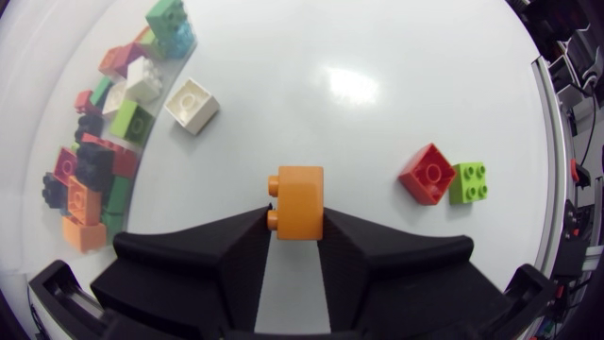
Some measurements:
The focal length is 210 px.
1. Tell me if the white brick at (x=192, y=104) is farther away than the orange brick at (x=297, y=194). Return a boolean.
true
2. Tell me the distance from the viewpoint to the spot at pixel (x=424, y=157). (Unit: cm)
around 13.7 cm
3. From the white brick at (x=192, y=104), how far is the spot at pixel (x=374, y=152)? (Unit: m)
around 0.142 m
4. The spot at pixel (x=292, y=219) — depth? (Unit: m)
around 0.092 m
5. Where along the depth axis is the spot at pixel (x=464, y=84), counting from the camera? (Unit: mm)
around 166 mm
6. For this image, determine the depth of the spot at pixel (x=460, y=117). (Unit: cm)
around 15.7 cm
